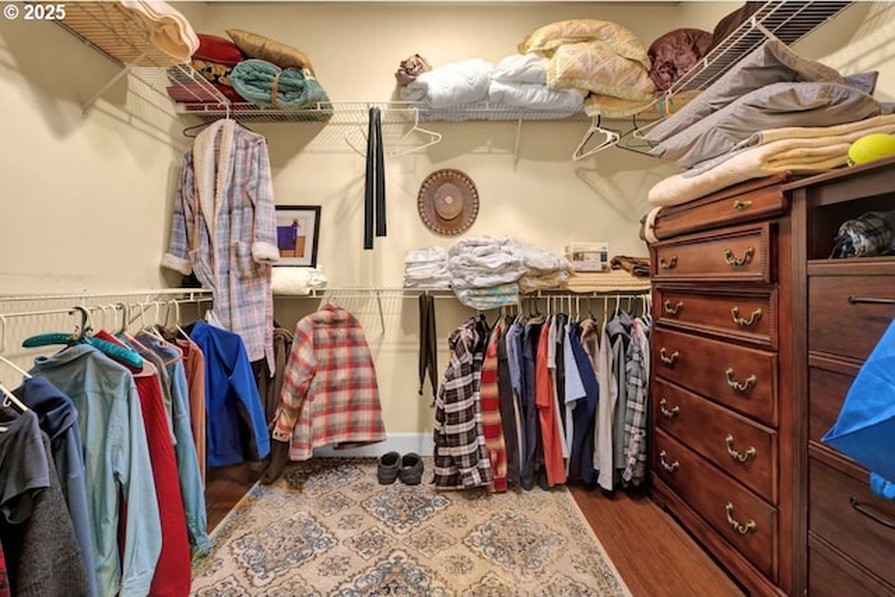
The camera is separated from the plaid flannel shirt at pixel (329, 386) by 2.08 m.
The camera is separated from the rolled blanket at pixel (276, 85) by 1.96 m.
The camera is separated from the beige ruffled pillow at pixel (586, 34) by 1.94 m.
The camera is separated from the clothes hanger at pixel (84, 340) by 1.29 m.
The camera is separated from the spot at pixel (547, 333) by 1.99 m.
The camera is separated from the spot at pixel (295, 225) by 2.28 m.
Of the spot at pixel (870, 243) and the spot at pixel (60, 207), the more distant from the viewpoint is the spot at pixel (60, 207).
